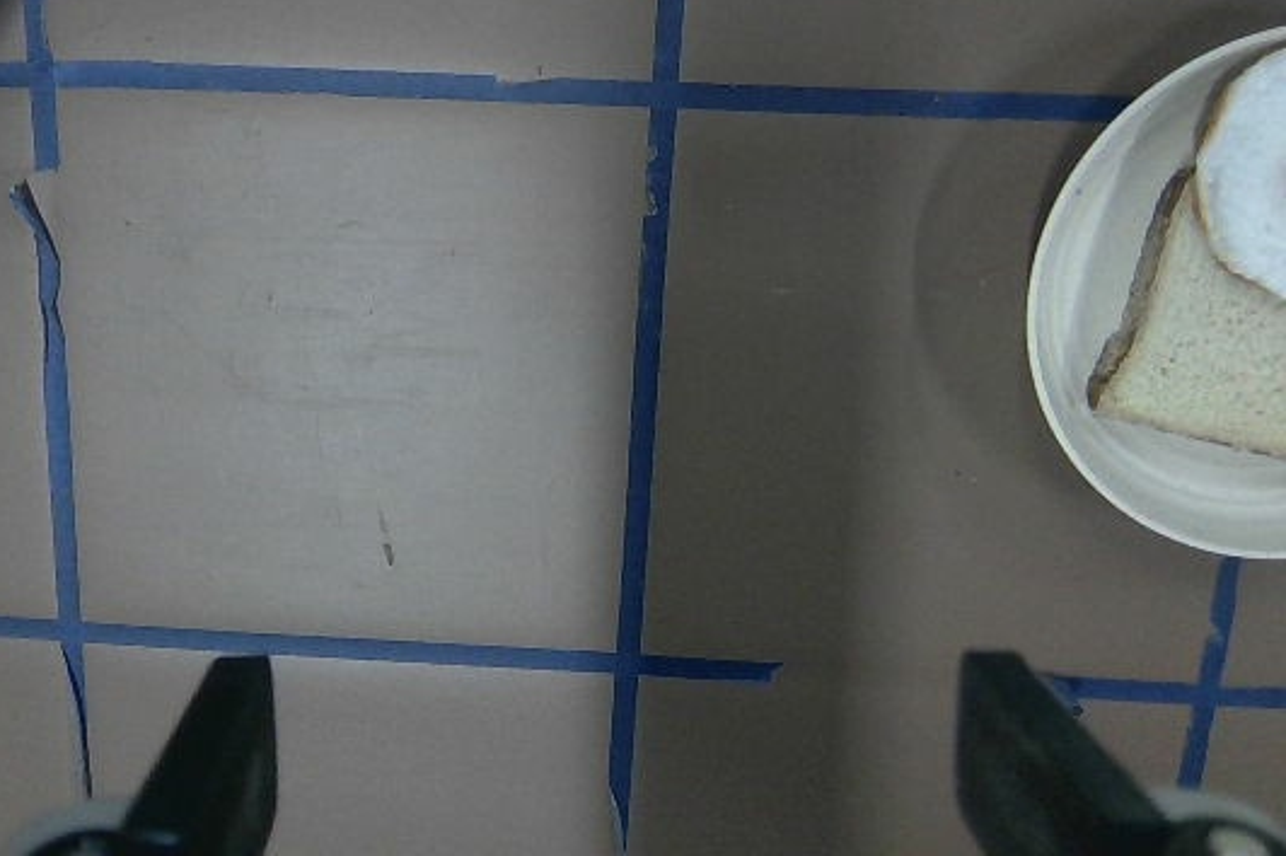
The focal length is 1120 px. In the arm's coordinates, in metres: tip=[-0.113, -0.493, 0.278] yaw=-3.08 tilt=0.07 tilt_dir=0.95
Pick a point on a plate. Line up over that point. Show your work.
Plate: pixel (1079, 349)
Spot straight below the gripper: (588, 302)
Error right in the image ≈ 0.187 m
Error up in the image ≈ -0.020 m
Image right, in the arm's axes = (cos(yaw), sin(yaw)) = (cos(-3.08), sin(-3.08)) = (-0.998, -0.062)
Image up, in the arm's axes = (-sin(yaw), cos(yaw)) = (0.062, -0.998)
Move = error right × image right + error up × image up = 0.187 × (-0.998, -0.062) + (-0.020) × (0.062, -0.998) = (-0.188, 0.008) m
Goal = tip + move = (-0.113, -0.493) + (-0.188, 0.008) = (-0.301, -0.485) m
Length of the move = √((-0.188)² + 0.008²) = 0.188 m
Already lined up (within 0.02 m)? 0.188 ≥ 0.02, so no
